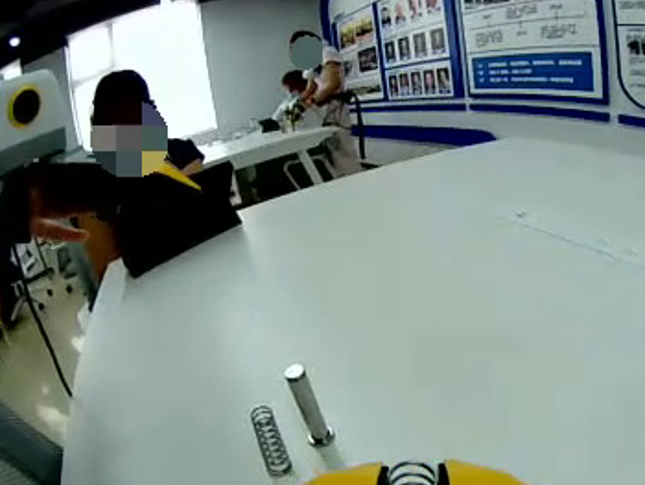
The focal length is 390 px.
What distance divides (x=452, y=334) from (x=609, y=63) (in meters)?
2.174

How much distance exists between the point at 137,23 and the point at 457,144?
4.008m

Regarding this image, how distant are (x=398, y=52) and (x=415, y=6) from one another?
0.516 metres

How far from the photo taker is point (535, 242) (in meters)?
0.400

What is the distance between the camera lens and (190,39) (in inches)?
161.76

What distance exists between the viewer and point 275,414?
252 mm

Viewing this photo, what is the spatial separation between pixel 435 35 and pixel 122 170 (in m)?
3.181

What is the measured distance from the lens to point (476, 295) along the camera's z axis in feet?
1.080

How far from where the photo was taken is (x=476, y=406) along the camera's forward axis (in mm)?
212

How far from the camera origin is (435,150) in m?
3.293

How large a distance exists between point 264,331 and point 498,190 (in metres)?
0.453

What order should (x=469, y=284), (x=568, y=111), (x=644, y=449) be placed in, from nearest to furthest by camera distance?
(x=644, y=449) → (x=469, y=284) → (x=568, y=111)

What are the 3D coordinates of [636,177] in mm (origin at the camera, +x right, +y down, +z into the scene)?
(586, -144, 559)

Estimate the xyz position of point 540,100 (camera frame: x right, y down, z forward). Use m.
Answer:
(1.330, -0.953, 2.084)

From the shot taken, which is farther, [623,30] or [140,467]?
[623,30]

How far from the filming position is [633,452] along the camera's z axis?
0.138 meters

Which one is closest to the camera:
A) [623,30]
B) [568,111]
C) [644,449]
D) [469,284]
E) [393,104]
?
[644,449]

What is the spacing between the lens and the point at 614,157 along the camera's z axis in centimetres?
71.4

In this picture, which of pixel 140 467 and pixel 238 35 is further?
pixel 238 35

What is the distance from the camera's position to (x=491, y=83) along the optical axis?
242.5 cm

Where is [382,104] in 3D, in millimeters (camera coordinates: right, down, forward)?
(564, -1441, 3832)

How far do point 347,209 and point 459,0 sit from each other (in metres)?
2.652
